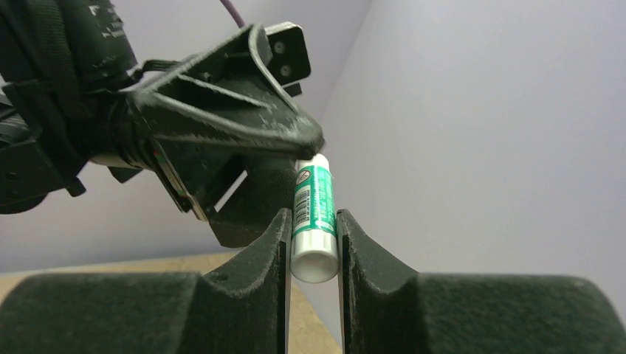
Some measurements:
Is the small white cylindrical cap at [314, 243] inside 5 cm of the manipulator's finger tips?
yep
